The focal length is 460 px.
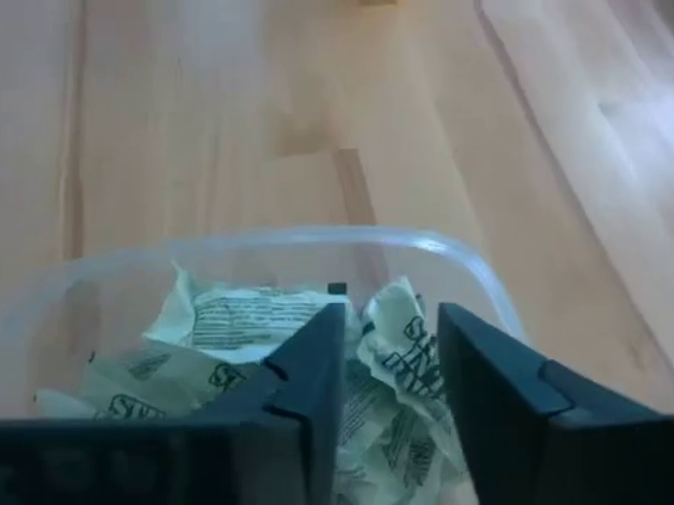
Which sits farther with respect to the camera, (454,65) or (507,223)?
(454,65)

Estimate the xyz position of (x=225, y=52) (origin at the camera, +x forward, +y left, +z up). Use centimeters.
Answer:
(23.1, 5.6, 10.0)

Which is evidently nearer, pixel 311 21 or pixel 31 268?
pixel 31 268

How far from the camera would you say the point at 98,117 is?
20.8cm

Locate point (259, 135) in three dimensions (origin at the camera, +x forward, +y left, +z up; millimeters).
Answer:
(209, 35, 53)

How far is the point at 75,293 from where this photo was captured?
0.171m

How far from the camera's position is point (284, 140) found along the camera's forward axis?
0.208m

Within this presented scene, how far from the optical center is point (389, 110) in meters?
0.221

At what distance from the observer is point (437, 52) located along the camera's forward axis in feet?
0.789

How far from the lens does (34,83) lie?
21.4 centimetres

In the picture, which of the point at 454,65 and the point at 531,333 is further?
the point at 454,65

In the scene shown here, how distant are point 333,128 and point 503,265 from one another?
9.8cm

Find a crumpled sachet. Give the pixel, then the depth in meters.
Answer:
(398, 344), 0.121 meters

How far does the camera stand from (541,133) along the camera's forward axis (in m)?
0.220

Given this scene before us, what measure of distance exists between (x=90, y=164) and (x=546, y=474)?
20.1 centimetres

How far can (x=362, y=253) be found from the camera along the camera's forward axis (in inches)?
7.31

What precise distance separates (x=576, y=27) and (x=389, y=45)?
0.378 ft
